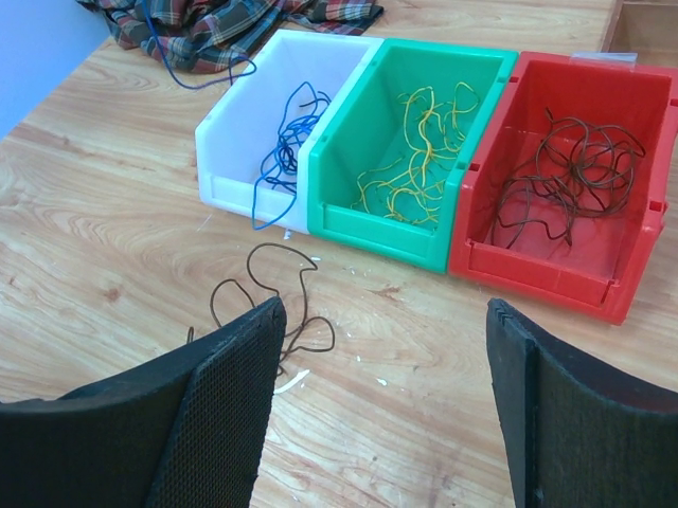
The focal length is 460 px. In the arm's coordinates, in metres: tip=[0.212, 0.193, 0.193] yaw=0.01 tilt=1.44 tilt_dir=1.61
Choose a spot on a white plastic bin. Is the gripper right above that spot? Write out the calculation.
White plastic bin: at (323, 58)
Going straight down, the gripper lands at: (452, 429)
Error right in the image ≈ -0.099 m
Error up in the image ≈ 0.329 m
Image right, in the arm's axes = (cos(yaw), sin(yaw)) = (cos(0.01), sin(0.01)) = (1.000, 0.010)
Image up, in the arm's axes = (-sin(yaw), cos(yaw)) = (-0.010, 1.000)
Move = error right · image right + error up · image up = -0.099 · (1.000, 0.010) + 0.329 · (-0.010, 1.000) = (-0.102, 0.328) m
Goal = tip + move = (0.212, 0.193) + (-0.102, 0.328) = (0.110, 0.521) m
Distance to move = √((-0.102)² + 0.328²) = 0.343 m
Lined up (within 0.02 m)? 0.343 ≥ 0.02, so no
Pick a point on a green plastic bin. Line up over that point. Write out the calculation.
Green plastic bin: at (360, 147)
Going straight down, the gripper lands at: (452, 429)
Error right in the image ≈ -0.061 m
Error up in the image ≈ 0.222 m
Image right, in the arm's axes = (cos(yaw), sin(yaw)) = (cos(0.01), sin(0.01)) = (1.000, 0.010)
Image up, in the arm's axes = (-sin(yaw), cos(yaw)) = (-0.010, 1.000)
Move = error right · image right + error up · image up = -0.061 · (1.000, 0.010) + 0.222 · (-0.010, 1.000) = (-0.063, 0.221) m
Goal = tip + move = (0.212, 0.193) + (-0.063, 0.221) = (0.149, 0.414) m
Distance to move = √((-0.063)² + 0.221²) = 0.230 m
Lined up before the move (within 0.02 m)? 0.230 ≥ 0.02, so no
